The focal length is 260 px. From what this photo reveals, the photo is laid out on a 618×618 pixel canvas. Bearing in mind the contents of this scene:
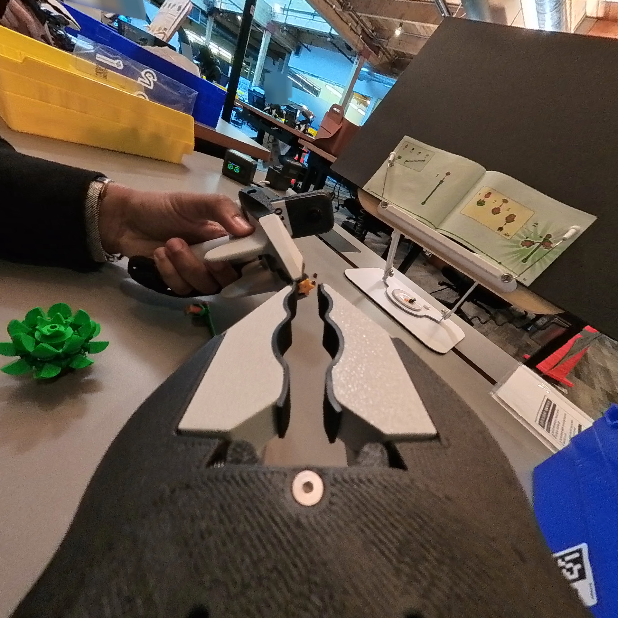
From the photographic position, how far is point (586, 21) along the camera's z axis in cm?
337.0

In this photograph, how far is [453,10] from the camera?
4.07m

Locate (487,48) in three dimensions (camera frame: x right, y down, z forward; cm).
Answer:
(25.5, -37.4, 37.1)

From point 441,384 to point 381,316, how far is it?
0.35 m

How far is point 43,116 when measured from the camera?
39.9 centimetres

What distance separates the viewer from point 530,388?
435 mm

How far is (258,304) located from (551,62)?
1.592 ft

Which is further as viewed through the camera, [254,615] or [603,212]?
[603,212]

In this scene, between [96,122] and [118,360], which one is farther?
[96,122]

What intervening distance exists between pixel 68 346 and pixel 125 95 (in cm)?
52.1

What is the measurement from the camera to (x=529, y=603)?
3.8cm

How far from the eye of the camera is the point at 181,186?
0.49 m

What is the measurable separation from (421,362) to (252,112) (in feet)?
11.37

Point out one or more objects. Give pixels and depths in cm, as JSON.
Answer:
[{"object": "green leafy lego plant", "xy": [50, 339], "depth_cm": 14.8}, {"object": "stand", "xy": [444, 246], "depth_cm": 35.2}]

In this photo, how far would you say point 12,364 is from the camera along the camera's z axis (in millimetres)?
139

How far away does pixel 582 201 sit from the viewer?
30.3 centimetres

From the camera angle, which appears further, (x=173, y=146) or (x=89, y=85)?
(x=173, y=146)

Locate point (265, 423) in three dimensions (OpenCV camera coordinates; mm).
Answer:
(-12, 30, 69)
